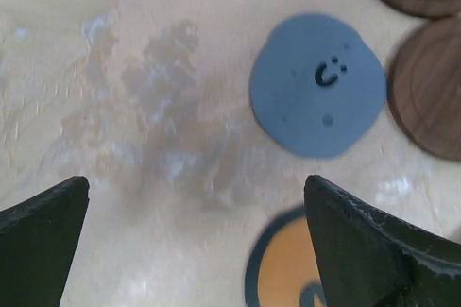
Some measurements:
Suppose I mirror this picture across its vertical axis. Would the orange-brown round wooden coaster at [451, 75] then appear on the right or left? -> left
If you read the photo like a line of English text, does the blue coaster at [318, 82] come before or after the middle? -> after
